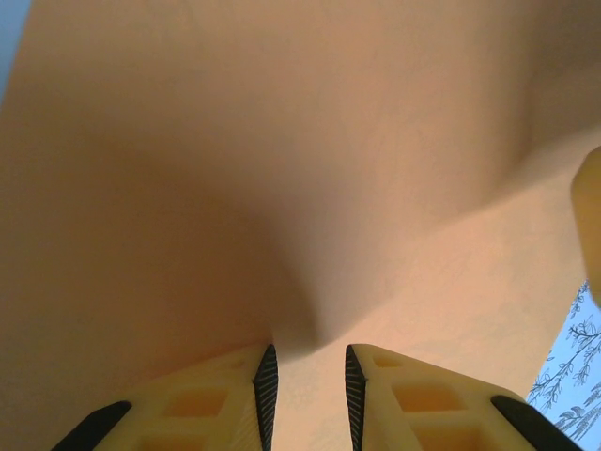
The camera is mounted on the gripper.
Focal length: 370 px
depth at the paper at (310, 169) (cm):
8
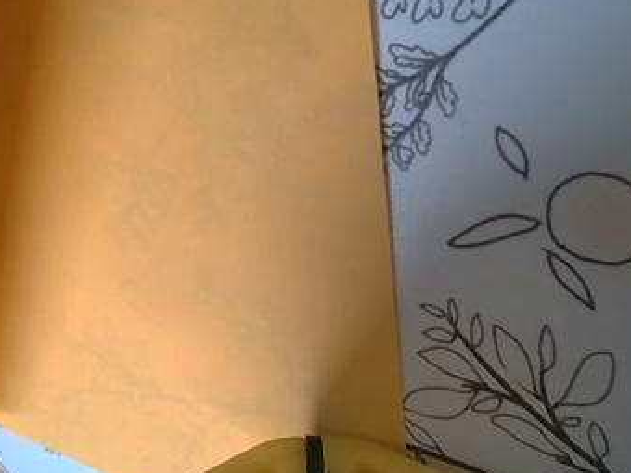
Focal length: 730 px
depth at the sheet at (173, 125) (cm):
9
